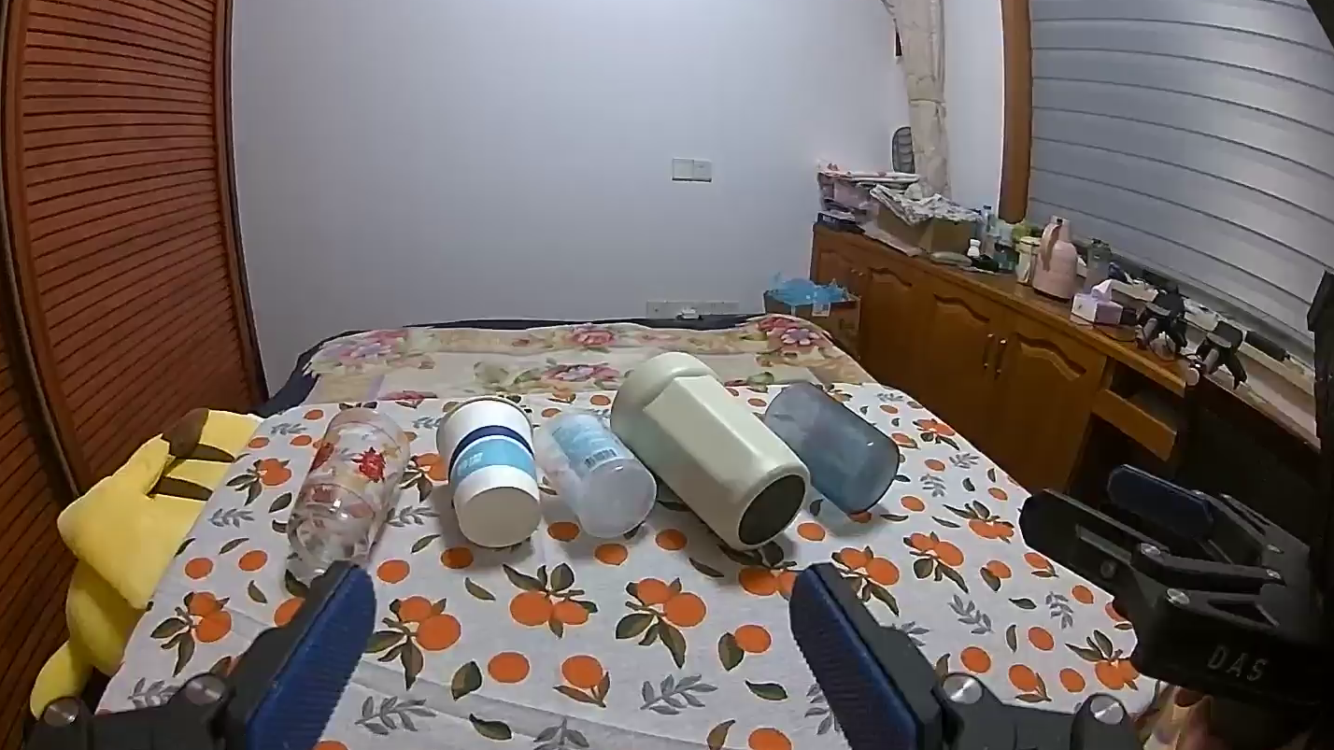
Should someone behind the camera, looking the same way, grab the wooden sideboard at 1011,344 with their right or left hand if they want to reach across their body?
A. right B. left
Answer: B
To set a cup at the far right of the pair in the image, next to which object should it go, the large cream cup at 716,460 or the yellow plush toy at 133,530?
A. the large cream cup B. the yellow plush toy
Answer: A
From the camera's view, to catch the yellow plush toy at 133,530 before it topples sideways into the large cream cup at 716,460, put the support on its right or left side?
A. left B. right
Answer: B
